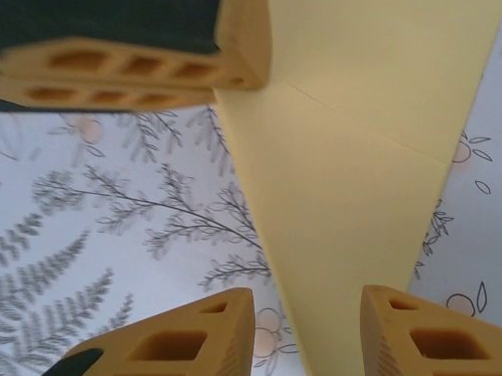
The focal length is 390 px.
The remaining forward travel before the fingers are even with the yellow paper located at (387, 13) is 92 mm.
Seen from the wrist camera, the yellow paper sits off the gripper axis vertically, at 58 mm up.
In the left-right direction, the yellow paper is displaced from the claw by 31 mm right.
